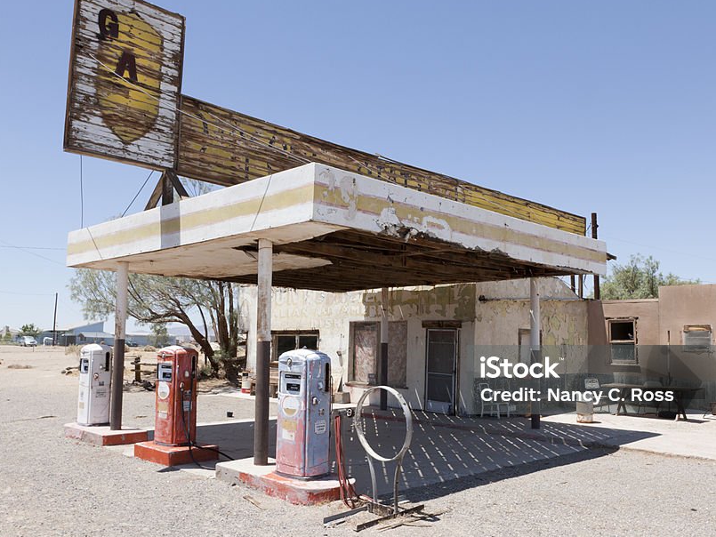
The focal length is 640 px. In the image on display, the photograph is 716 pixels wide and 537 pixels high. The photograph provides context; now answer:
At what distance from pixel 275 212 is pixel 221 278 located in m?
7.51

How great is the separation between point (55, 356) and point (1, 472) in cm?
4109

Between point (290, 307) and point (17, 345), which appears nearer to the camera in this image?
point (290, 307)

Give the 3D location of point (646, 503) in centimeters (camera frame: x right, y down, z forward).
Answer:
(331, 270, 720)

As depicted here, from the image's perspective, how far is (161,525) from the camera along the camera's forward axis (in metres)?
6.23

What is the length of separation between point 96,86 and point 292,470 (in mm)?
5910

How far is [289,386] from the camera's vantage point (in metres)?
7.45

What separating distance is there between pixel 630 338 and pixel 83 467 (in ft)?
49.6

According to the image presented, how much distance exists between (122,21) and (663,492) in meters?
9.73

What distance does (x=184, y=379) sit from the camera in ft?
31.2

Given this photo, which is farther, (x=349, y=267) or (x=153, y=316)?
(x=153, y=316)

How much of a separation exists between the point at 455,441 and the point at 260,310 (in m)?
5.22

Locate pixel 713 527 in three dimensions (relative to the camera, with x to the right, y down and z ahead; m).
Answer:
(3.56, 2.59, 6.26)

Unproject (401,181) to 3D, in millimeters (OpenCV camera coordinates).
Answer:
(863, -1705, 12618)

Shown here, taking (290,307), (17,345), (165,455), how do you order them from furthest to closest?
(17,345), (290,307), (165,455)

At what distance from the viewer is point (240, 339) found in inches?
1224

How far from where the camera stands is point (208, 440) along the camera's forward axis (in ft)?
38.0

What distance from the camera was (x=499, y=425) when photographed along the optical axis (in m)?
13.7

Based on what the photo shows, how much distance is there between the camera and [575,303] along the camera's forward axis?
18.7 metres

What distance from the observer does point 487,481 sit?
8.30 metres

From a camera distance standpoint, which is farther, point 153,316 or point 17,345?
point 17,345

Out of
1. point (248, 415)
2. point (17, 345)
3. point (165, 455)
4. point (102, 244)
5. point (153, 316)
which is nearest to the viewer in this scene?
point (165, 455)

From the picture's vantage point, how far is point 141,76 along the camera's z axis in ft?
31.2
